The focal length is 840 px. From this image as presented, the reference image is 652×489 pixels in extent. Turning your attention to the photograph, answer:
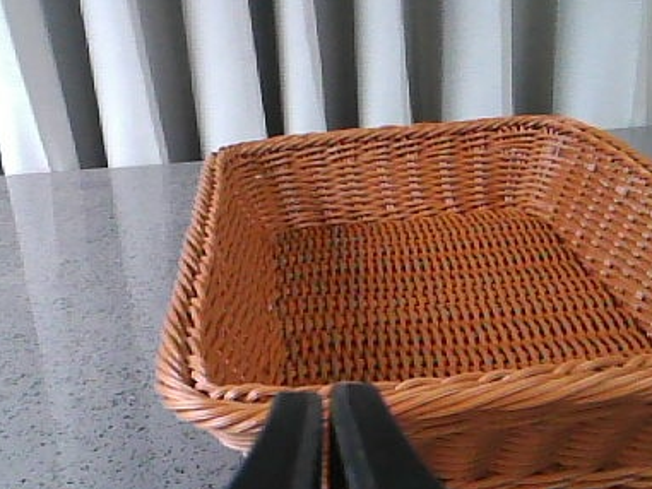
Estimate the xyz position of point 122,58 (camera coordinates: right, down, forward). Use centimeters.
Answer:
(-17.5, -16.0, 72.6)

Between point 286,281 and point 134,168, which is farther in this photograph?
point 134,168

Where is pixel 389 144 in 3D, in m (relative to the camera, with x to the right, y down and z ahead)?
(0.041, -0.065, 0.538)

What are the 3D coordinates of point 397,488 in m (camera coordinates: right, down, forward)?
(0.007, 0.024, 0.084)

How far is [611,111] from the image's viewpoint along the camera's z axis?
0.75 m

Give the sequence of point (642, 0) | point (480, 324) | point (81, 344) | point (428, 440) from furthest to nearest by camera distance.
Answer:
1. point (642, 0)
2. point (81, 344)
3. point (480, 324)
4. point (428, 440)

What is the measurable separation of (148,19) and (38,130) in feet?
0.45

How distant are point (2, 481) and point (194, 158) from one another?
19.09 inches

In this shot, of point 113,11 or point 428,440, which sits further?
point 113,11

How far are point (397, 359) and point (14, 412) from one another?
0.557 feet

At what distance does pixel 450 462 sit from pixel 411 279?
0.19 metres

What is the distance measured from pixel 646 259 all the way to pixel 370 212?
18.9 centimetres

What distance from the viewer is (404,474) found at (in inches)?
3.44

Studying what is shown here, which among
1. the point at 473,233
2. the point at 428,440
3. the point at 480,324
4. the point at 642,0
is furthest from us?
the point at 642,0

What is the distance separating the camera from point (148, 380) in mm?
391

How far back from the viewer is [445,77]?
2.454ft

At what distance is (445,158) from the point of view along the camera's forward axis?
0.54m

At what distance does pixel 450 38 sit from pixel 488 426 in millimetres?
542

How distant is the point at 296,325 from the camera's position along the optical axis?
16.08 inches

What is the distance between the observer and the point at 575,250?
0.46 meters

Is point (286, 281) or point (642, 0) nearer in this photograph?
point (286, 281)

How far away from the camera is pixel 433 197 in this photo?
53.9cm

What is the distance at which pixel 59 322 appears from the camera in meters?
0.46
